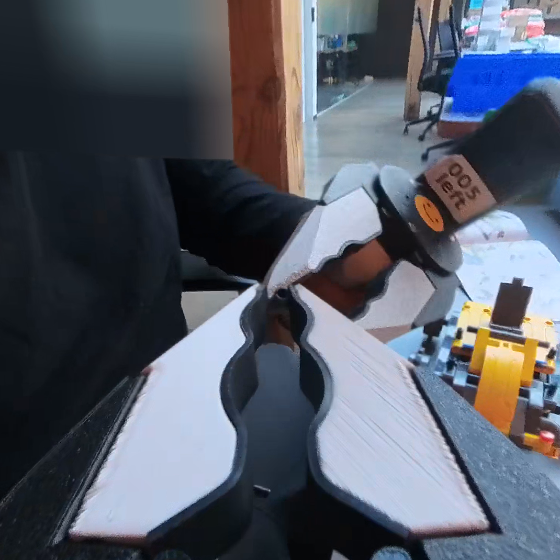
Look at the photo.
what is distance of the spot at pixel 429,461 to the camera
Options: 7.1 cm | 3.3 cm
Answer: 7.1 cm
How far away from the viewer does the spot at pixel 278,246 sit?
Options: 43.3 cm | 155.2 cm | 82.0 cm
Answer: 43.3 cm
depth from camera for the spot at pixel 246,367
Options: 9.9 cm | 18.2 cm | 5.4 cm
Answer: 9.9 cm
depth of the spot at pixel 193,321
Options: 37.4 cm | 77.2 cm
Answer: 77.2 cm
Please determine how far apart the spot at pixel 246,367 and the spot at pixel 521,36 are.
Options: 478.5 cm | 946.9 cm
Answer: 478.5 cm
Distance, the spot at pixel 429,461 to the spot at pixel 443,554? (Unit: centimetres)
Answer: 1.7 cm
